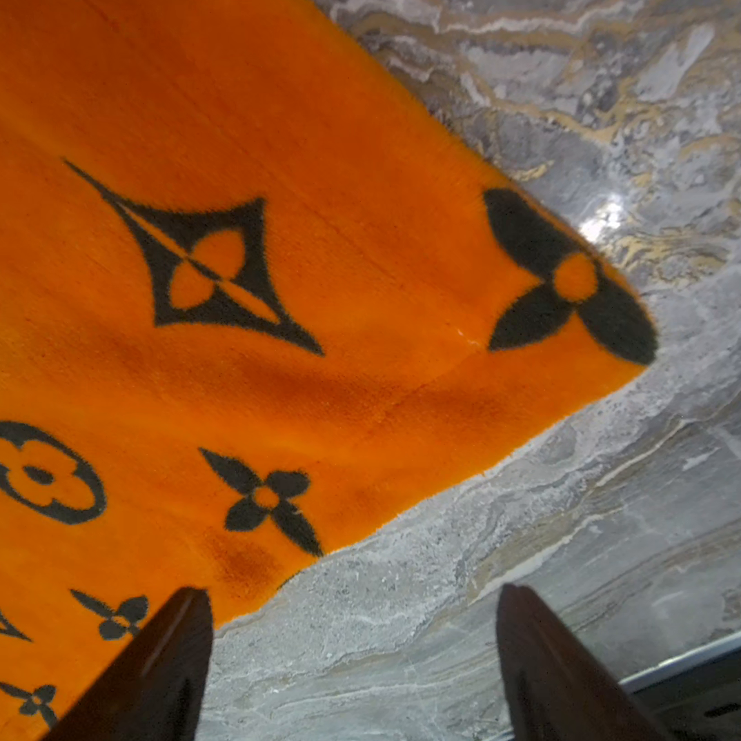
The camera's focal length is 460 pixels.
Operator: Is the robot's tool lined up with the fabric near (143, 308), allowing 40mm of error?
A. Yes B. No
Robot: B. No
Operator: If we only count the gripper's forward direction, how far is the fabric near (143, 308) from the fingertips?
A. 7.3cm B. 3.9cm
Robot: A. 7.3cm
